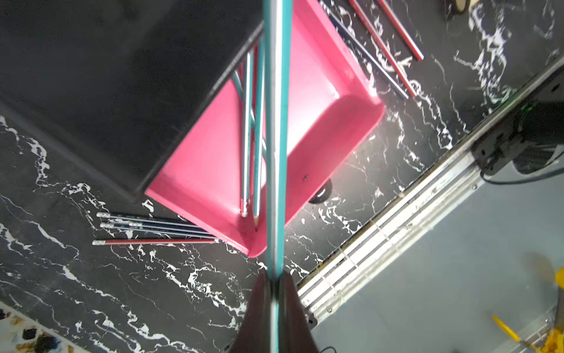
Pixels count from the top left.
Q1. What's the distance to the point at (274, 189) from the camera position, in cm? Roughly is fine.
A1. About 7 centimeters

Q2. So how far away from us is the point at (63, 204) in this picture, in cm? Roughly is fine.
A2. About 30 centimeters

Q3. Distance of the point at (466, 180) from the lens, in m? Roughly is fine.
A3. About 0.36 meters

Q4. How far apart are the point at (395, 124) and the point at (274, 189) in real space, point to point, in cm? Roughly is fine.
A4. About 33 centimeters

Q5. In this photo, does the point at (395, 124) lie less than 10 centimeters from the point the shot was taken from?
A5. No

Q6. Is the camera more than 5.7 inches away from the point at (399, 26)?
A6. Yes

